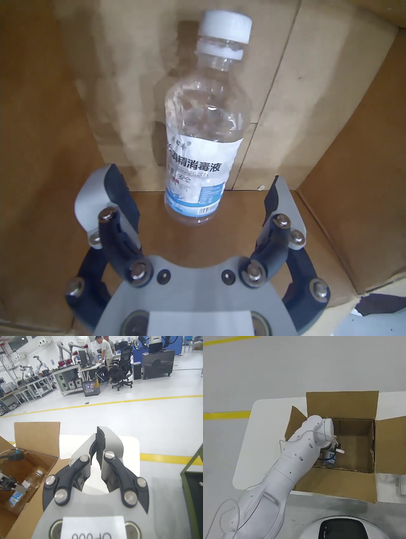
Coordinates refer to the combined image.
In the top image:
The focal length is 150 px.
If I'm looking through this camera, how far away is point (292,258)? Report lengths in cm. Reply in plain English. -> It's roughly 7.7cm from the lens.
what is distance of the box floor at (237,228) to the camera
Report lengths in cm. Reply in plain English. -> Maybe 19.2cm.
What depth would a depth sensor at the camera report for point (340,280)? Report lengths in cm. Reply in plain English. -> Somewhere near 15.3cm.
Depth reading at point (287,320)? Report lengths in cm. Reply in plain English. -> It's roughly 4.6cm from the lens.
How far away does point (362,211) sit from the point where this was shot? Report lengths in cm. Reply in plain English. -> Depth: 15.0cm.
